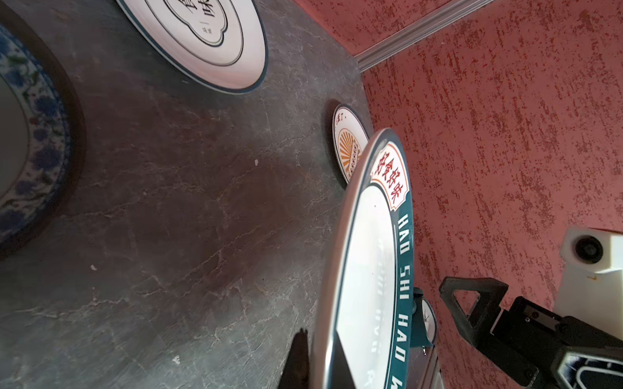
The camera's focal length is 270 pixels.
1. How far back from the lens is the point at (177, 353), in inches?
7.4 in
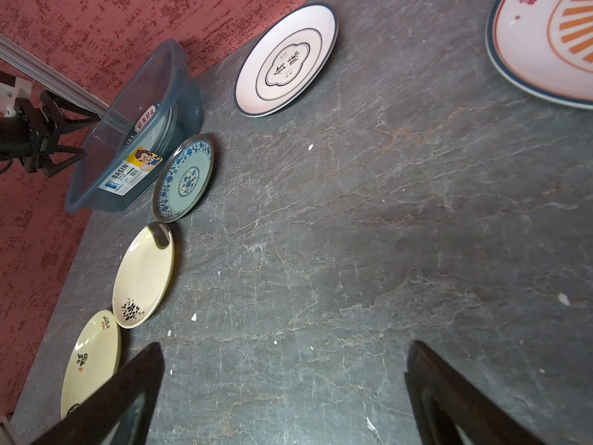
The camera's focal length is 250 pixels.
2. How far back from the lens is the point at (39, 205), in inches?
22.8 in
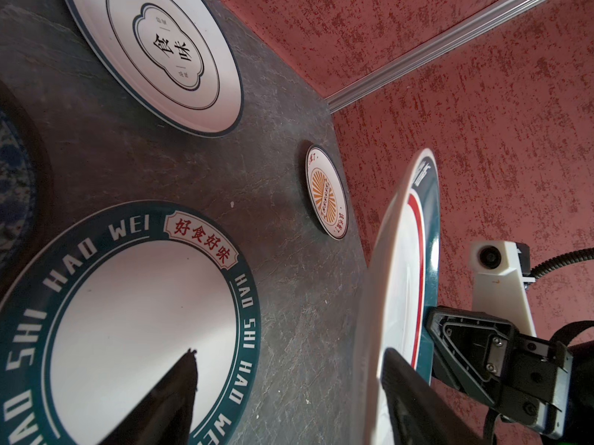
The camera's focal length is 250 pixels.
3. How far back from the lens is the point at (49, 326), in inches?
5.0 in
